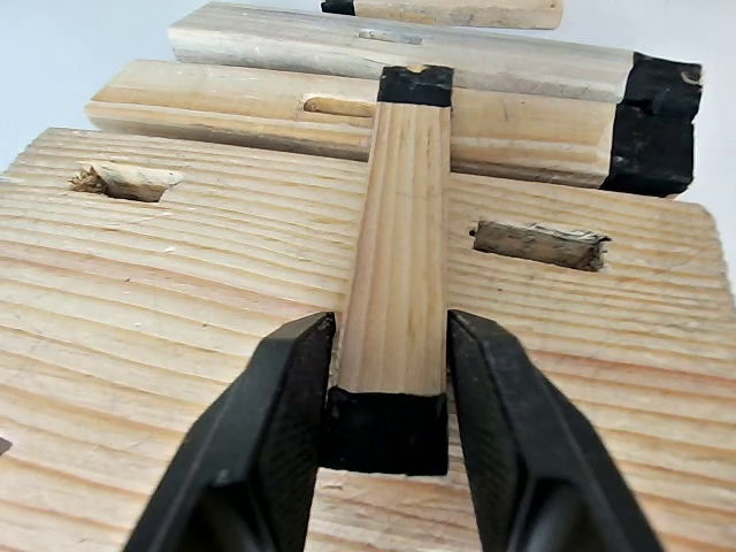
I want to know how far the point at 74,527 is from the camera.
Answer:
80 millimeters
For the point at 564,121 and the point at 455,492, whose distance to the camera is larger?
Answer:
The point at 564,121
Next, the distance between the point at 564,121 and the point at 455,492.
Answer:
135 millimeters
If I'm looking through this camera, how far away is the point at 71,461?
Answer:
87 millimeters
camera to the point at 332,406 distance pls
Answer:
84 millimeters
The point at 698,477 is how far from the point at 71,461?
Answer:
153 millimeters
